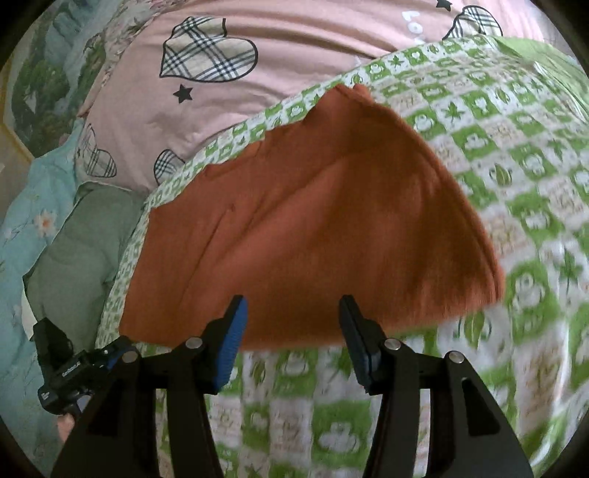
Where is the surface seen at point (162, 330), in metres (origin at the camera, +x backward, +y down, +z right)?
(-0.242, 0.114, -0.168)

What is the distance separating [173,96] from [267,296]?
45.1 cm

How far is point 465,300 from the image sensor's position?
3.68 inches

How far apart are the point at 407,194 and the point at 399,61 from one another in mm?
303

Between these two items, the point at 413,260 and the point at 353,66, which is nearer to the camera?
the point at 413,260

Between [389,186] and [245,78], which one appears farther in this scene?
[245,78]

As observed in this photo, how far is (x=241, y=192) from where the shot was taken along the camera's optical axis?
292 millimetres

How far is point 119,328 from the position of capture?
304 mm

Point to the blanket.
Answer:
(515, 165)

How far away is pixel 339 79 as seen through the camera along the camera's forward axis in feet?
1.035

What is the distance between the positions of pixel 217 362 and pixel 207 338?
14 mm

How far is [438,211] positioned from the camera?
0.127 metres

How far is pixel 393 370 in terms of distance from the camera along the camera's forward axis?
6.3cm

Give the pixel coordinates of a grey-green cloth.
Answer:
[81, 242]

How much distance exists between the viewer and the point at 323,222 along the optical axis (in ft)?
0.635

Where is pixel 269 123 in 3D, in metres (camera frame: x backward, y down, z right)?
(-0.381, -0.222, -0.043)

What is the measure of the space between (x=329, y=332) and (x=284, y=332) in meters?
0.038

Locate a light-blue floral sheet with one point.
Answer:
(33,206)

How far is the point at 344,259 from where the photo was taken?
162mm
